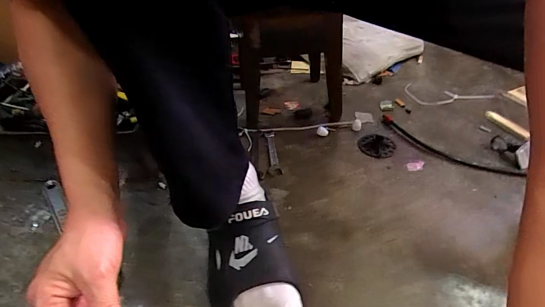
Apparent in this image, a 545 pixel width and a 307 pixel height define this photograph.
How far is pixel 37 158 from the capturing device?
0.653 metres

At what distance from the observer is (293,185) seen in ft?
2.040

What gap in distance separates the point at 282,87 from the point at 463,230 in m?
0.575

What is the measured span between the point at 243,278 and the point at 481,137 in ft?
1.927

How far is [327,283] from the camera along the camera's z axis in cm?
46.2

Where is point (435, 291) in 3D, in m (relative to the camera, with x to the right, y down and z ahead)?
(0.219, 0.186, 0.452)

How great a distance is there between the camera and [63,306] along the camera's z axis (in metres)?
0.284

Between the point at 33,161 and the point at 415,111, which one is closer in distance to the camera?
the point at 33,161

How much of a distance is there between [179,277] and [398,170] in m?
0.429

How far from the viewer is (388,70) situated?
36.86 inches

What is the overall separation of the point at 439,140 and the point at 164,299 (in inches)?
23.38

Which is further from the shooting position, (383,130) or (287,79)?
(287,79)

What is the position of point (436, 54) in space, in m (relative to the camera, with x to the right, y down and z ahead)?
(0.487, -0.294, 0.995)

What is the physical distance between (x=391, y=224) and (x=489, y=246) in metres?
0.143

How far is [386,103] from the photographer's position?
2.672 ft

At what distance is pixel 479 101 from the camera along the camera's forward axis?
0.814 m

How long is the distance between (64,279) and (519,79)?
111.1 centimetres

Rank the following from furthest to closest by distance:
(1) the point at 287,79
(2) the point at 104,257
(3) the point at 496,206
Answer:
1. (1) the point at 287,79
2. (3) the point at 496,206
3. (2) the point at 104,257

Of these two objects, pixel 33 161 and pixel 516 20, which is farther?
pixel 33 161

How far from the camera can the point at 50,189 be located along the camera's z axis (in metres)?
0.615

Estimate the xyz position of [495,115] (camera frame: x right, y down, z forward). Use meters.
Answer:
(0.500, -0.085, 0.750)

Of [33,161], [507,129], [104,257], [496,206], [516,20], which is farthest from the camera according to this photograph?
[507,129]

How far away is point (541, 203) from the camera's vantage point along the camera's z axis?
213 millimetres
